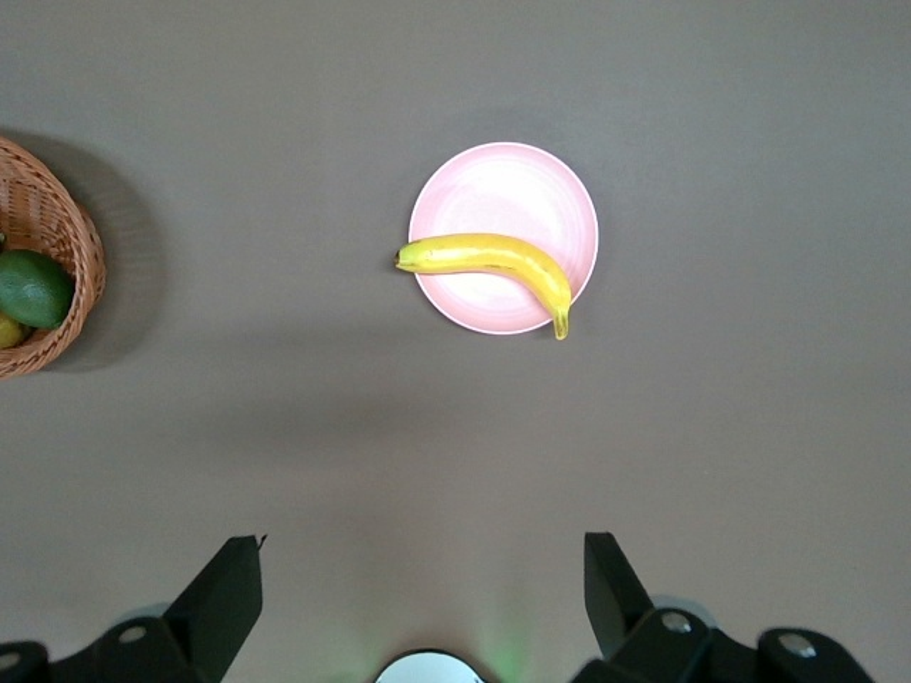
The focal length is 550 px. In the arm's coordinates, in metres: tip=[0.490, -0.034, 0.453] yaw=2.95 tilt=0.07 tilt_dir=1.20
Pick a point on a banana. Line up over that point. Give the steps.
Banana: pixel (470, 252)
Where the gripper would land: (449, 322)
Gap right in the picture ≈ 0.023 m
Gap up in the picture ≈ 0.078 m
Picture right, in the arm's axes = (cos(yaw), sin(yaw)) = (cos(2.95), sin(2.95)) = (-0.982, 0.190)
Picture up, in the arm's axes = (-sin(yaw), cos(yaw)) = (-0.190, -0.982)
Move = gap right × picture right + gap up × picture up = 0.023 × (-0.982, 0.190) + 0.078 × (-0.190, -0.982) = (-0.037, -0.072) m
Target = tip + move = (0.490, -0.034) + (-0.037, -0.072) = (0.453, -0.106) m
Distance to move = √((-0.037)² + (-0.072)²) = 0.081 m
Lined up before the move (within 0.02 m)? 0.081 ≥ 0.02, so no
